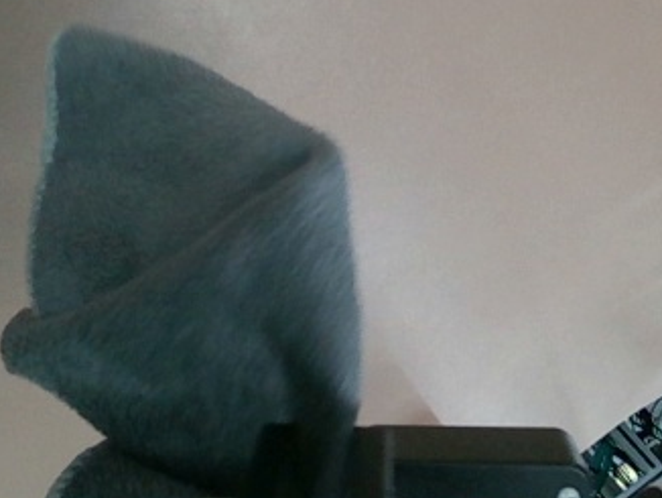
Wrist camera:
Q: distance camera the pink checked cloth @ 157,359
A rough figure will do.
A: Not in view.
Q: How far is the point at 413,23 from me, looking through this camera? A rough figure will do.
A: 49 cm.
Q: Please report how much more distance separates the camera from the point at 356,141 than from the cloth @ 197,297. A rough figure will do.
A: 39 cm.
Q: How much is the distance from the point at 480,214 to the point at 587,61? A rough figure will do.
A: 15 cm.
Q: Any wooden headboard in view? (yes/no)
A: No.
